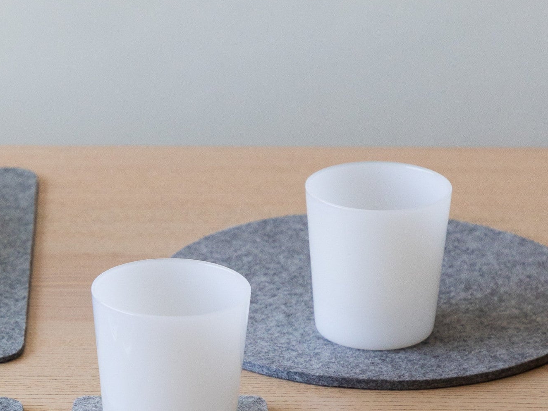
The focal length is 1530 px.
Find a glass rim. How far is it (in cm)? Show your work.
Pixel: (168, 261)
Opposite edges: (90, 289), (251, 287)
Apparent span = √((251 - 90)² + (289 - 287)²) = 161 px
Real span ≈ 7.8 cm
Distance from the camera = focal length × real span / apparent span = 1530 × 7.8 / 161 = 74.1 cm
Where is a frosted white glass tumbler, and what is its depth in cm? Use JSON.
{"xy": [171, 358], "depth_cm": 70.0}
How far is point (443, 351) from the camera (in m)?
0.83
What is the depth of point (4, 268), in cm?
94.7
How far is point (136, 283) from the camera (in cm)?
75.6
